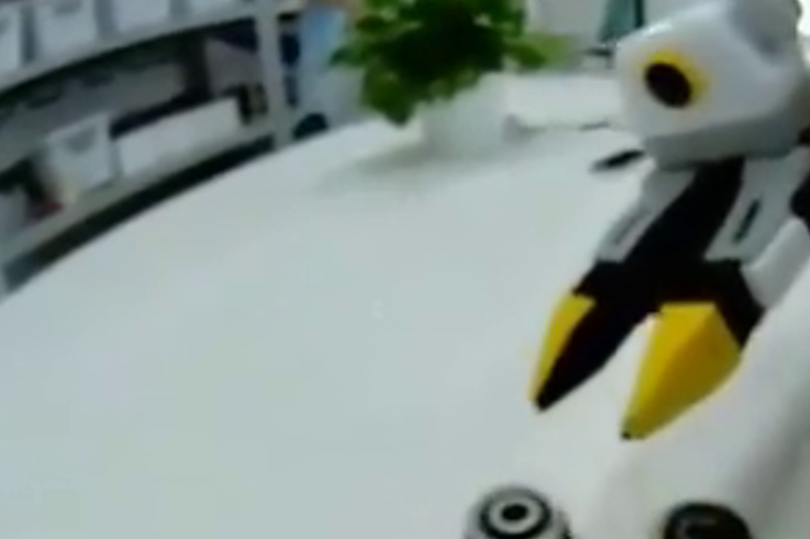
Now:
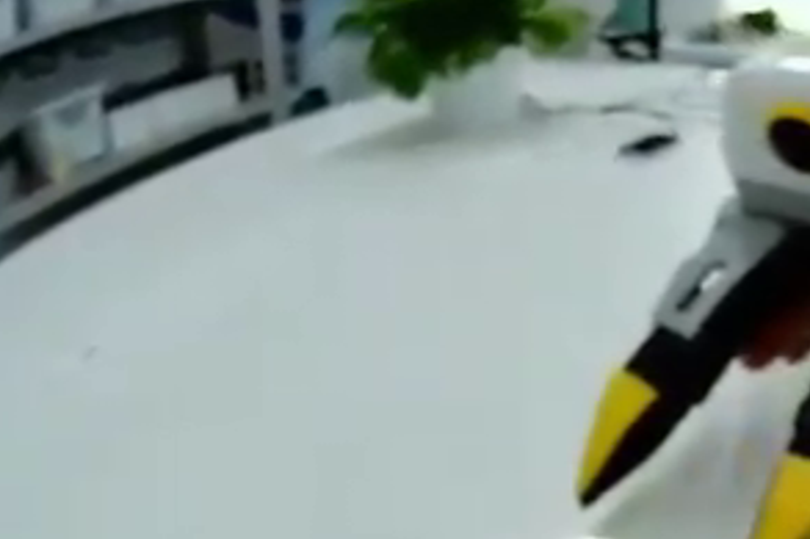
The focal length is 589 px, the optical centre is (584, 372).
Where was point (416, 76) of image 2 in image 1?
[405, 103]
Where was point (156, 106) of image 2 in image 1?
[161, 131]
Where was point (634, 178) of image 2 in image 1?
[604, 190]
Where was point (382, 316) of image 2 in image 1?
[373, 323]
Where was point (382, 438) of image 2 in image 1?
[370, 418]
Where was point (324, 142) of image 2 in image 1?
[323, 165]
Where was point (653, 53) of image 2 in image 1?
hidden
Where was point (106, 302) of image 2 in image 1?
[132, 319]
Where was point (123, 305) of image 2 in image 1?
[148, 321]
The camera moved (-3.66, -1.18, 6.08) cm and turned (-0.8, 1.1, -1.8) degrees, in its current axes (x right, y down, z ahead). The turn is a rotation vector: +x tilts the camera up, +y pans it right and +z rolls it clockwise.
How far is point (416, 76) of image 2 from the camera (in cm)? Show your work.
Match in image 1: (405, 103)
Lens distortion: too large to triangulate
Depth ~ 71.3 cm
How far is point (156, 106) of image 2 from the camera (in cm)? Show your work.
Match in image 1: (161, 131)
Lens distortion: too large to triangulate
Depth ~ 167.9 cm
